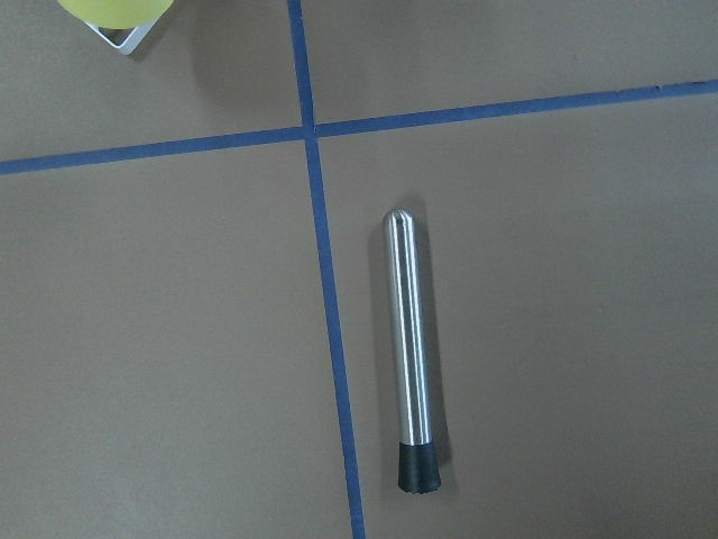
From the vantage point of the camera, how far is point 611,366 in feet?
1.327

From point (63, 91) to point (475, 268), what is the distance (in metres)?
0.339

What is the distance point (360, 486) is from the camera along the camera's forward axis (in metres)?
0.409

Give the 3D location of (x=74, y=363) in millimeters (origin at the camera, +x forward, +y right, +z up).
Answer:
(404, -221, -70)

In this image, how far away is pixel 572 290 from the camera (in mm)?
401

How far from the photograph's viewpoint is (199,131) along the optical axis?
394 millimetres

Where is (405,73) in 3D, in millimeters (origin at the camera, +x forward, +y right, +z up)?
(391, 34, 149)

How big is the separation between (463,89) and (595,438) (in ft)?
0.945

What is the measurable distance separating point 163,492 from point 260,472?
79 millimetres

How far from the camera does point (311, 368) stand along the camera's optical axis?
0.404 meters

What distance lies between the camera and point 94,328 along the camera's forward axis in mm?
402

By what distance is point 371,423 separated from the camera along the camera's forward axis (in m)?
0.406

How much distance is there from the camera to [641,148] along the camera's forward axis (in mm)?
395

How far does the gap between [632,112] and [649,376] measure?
0.203m

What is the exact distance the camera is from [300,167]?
395 mm

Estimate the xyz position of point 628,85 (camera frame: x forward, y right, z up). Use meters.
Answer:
(0.392, 0.203, 0.141)

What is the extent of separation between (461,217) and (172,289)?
22.8cm

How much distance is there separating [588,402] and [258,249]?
28.1 cm
